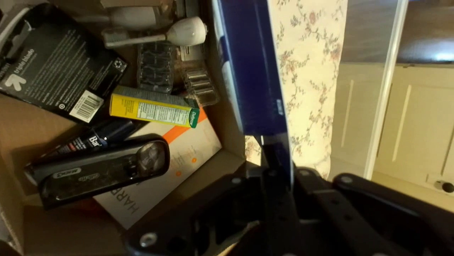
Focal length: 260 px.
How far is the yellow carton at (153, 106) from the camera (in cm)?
31.3
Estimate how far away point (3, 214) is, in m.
0.227
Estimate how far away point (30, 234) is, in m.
0.275
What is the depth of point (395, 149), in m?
1.919
